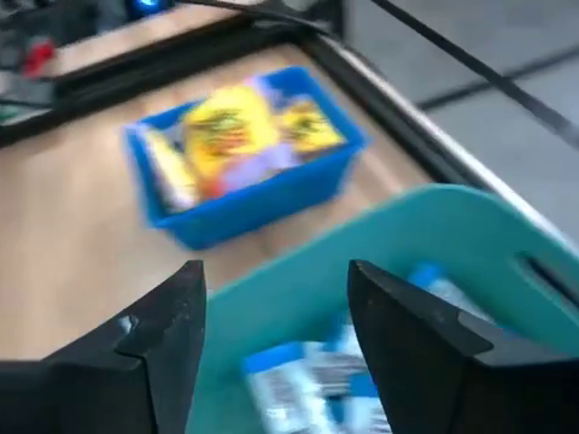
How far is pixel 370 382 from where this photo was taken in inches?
8.01

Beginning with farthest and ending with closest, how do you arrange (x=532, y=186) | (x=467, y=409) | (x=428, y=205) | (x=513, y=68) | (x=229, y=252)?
1. (x=513, y=68)
2. (x=532, y=186)
3. (x=229, y=252)
4. (x=428, y=205)
5. (x=467, y=409)

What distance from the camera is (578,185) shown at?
1.35m

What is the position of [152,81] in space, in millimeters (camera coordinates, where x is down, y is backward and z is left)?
(-150, -420, 152)

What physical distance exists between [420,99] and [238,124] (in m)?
1.59

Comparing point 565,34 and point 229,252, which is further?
point 565,34

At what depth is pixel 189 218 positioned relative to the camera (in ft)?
0.80

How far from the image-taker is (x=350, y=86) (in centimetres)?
37.8

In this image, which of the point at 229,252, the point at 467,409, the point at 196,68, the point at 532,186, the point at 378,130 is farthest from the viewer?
the point at 532,186

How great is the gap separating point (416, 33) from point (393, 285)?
7.188 feet

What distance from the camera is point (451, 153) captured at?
0.31m

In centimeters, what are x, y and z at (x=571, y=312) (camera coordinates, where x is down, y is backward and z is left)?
(4.3, -18.8, -12.5)

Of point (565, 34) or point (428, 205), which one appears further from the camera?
point (565, 34)

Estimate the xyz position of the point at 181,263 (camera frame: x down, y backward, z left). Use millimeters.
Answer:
(34, -285, 80)

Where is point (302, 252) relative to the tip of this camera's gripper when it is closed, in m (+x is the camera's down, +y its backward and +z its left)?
(-0.001, -0.082, -0.006)

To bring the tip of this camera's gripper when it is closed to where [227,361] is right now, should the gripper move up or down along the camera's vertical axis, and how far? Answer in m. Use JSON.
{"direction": "down", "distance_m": 0.060}

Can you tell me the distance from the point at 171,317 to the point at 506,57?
6.885ft

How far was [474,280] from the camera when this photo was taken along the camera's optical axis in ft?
0.74

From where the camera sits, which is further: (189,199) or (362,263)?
(189,199)

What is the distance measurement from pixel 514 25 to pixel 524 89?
491 millimetres

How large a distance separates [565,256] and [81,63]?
0.52 m

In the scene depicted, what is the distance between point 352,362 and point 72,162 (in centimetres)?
31.8

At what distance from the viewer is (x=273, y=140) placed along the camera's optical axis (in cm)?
26.0

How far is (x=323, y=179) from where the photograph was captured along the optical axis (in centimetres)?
27.6

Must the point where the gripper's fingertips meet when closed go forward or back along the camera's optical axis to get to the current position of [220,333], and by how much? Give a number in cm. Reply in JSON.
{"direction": "forward", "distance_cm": 8.4}

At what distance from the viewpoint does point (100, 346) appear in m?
0.06

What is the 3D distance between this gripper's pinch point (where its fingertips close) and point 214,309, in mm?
84
